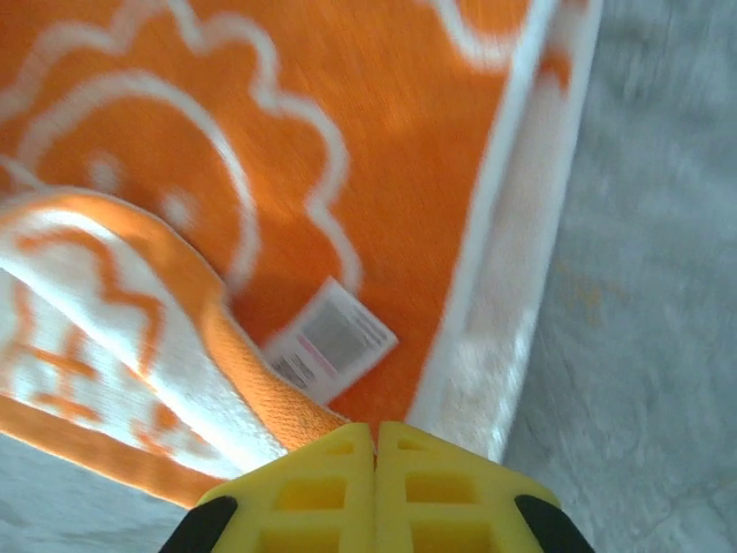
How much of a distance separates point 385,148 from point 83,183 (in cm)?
11.8

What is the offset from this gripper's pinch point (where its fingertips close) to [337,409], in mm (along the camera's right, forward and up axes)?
(-11, 50, -7)

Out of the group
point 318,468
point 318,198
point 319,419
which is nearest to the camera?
point 318,468

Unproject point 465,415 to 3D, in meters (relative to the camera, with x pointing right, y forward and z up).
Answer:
(0.029, 0.137, -0.042)

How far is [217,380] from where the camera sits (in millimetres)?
139

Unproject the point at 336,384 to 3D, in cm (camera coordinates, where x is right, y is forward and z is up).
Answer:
(-1.1, 14.4, -3.4)

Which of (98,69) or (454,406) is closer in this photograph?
(454,406)

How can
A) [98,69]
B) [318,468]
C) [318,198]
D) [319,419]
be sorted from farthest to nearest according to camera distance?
[98,69]
[318,198]
[319,419]
[318,468]

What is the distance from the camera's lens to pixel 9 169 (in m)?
0.180

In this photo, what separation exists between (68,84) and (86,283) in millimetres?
83

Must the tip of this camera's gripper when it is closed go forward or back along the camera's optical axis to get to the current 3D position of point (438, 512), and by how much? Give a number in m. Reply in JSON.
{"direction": "back", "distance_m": 0.033}

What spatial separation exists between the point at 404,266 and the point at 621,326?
0.066 metres

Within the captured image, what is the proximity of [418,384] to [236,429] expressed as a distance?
0.184 feet

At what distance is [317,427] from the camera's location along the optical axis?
12.2 centimetres

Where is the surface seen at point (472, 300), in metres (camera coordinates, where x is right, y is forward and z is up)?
(0.032, 0.140, -0.007)

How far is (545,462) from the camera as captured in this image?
0.134 metres

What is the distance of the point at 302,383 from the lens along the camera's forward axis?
146 mm

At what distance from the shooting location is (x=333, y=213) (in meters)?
0.146

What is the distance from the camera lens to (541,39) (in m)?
0.136

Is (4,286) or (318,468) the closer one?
(318,468)

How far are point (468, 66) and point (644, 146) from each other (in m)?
0.058

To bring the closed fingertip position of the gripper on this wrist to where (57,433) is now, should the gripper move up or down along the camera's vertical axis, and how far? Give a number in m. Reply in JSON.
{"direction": "down", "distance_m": 0.026}

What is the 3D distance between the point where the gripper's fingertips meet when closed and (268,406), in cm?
4.8

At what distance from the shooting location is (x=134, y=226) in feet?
0.514

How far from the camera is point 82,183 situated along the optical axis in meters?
0.171

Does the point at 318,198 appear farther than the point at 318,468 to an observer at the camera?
Yes

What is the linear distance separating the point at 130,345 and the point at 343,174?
0.090 meters
